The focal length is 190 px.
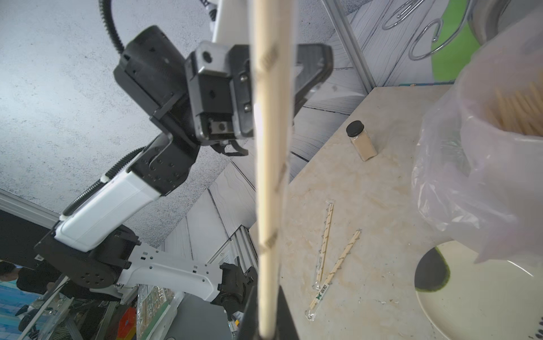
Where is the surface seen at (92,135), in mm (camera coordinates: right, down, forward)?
(-467, -113, 505)

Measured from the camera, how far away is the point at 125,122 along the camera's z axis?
519mm

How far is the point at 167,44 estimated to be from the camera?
0.612 ft

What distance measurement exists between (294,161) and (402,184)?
0.375 m

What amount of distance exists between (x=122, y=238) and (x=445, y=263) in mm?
553

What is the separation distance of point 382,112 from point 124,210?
69.6cm

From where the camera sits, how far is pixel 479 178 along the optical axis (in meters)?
0.177

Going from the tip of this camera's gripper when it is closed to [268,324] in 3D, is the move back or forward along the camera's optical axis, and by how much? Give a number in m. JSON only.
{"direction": "back", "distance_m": 0.032}

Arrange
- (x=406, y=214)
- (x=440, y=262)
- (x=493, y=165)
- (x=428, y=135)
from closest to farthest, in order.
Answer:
1. (x=493, y=165)
2. (x=428, y=135)
3. (x=440, y=262)
4. (x=406, y=214)

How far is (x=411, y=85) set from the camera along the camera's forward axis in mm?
598

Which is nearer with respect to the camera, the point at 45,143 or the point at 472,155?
the point at 472,155

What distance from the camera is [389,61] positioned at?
60.6 centimetres

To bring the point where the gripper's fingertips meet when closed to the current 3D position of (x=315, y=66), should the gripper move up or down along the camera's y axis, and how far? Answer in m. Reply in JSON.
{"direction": "up", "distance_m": 0.116}

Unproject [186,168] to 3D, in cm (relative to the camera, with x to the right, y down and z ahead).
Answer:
(-10.4, -1.5, 24.4)

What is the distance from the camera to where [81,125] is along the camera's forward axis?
0.490 m

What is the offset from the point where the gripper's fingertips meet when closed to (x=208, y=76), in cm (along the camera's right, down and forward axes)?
(-4.7, -12.6, 5.2)

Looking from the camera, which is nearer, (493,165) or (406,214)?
(493,165)

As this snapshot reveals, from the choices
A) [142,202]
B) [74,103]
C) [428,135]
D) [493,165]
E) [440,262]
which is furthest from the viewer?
[74,103]

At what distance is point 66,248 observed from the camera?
0.946 ft

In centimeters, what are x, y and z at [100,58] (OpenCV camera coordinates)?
(-40.3, -27.3, 45.6)

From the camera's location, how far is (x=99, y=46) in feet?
1.471

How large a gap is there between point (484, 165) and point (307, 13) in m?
0.616

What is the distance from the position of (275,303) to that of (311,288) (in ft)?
1.431

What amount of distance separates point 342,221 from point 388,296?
0.173 meters

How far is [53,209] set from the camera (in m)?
0.542

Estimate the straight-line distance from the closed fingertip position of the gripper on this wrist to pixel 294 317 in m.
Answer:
0.413
